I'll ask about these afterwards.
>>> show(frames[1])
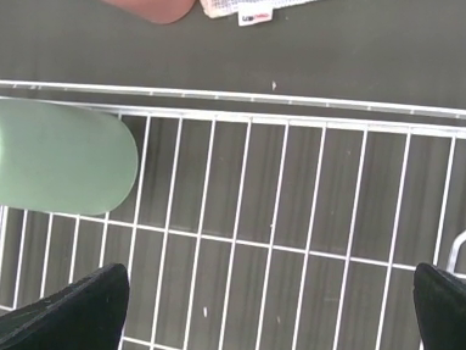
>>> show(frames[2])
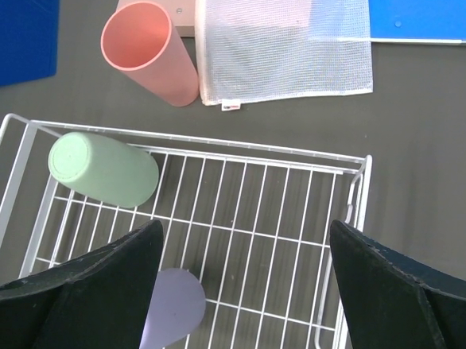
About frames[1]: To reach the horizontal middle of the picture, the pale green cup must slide right.
